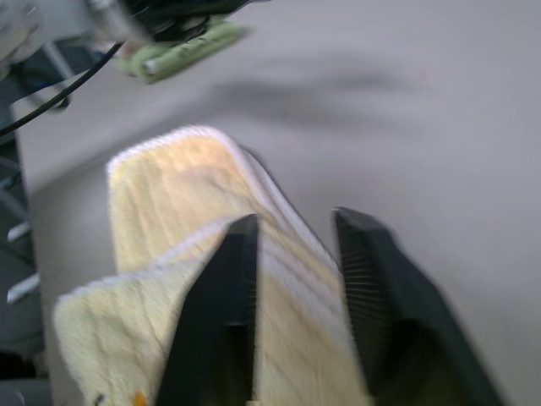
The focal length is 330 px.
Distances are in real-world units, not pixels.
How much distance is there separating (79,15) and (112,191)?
0.120 m

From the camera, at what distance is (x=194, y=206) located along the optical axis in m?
0.227

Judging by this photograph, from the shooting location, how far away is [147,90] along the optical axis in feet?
1.476

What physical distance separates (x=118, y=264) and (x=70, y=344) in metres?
0.059

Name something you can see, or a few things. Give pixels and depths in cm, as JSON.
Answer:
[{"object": "towel", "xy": [170, 203], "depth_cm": 23.7}]

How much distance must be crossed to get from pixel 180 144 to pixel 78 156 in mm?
163

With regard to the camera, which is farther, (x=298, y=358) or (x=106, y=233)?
(x=106, y=233)

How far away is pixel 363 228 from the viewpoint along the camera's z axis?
3.14 inches

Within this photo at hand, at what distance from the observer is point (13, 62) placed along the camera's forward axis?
8.89 inches

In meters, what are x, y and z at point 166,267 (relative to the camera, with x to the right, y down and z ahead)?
(-0.055, 0.036, 0.185)

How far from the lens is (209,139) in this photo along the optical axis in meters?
0.270

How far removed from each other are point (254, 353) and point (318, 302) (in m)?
0.091

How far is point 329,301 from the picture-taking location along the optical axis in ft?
0.508

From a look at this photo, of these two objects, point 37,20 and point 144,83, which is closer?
point 37,20

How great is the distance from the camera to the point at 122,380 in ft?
0.472

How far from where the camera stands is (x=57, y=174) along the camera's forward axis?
1.124 ft

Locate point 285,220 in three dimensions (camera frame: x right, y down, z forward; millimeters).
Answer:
(11, 11, 198)

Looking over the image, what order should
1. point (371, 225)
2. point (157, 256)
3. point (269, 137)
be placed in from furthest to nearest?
point (269, 137), point (157, 256), point (371, 225)
